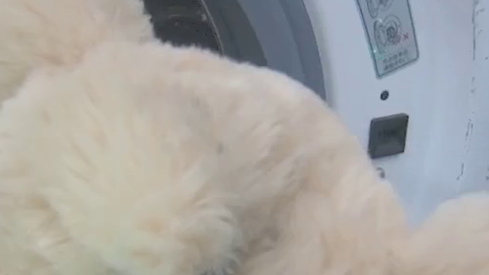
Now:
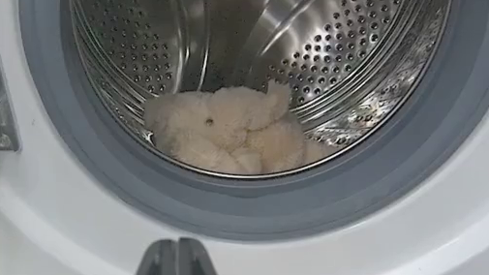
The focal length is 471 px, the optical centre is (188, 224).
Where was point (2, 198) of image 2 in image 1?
out of view
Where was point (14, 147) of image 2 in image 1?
out of view
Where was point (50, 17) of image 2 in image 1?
out of view
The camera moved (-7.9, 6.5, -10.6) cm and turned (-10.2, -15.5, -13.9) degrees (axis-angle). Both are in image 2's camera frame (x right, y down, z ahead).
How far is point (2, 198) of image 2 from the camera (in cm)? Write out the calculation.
Match in image 1: out of view, so can't triangulate
Depth by eye ≈ 40.1 cm
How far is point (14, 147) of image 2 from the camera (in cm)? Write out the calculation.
Match in image 1: out of view, so can't triangulate
Depth by eye ≈ 37.9 cm
